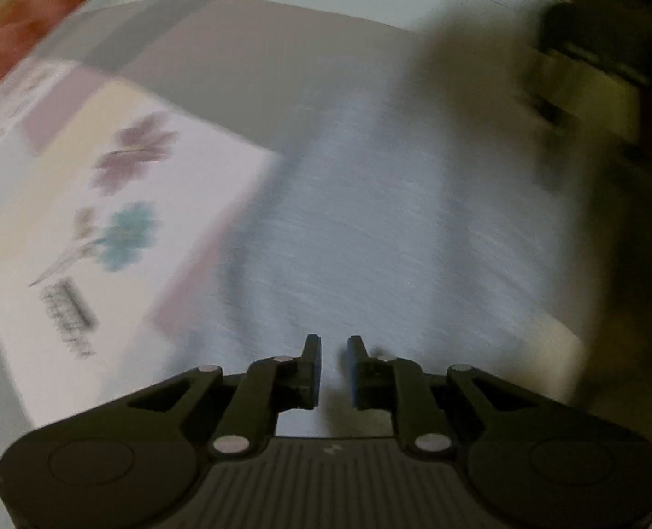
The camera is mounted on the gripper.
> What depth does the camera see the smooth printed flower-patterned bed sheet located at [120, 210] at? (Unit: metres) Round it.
Around 0.28 m.
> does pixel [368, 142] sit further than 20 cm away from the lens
Yes.
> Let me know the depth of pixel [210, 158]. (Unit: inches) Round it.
Around 11 in.
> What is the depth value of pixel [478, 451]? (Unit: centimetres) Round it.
Around 5 cm.
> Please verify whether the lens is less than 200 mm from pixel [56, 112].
No.
